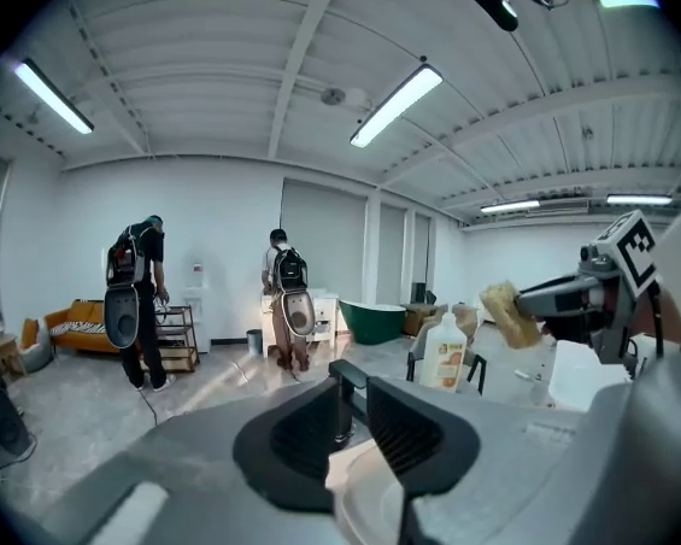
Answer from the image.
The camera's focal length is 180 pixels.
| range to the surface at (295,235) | 2.76 m |
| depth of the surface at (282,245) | 1.93 m |
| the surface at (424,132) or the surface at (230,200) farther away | The surface at (230,200) |
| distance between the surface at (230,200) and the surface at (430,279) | 4.04 m |
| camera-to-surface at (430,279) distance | 3.82 m |
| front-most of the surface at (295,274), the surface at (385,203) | The surface at (295,274) |
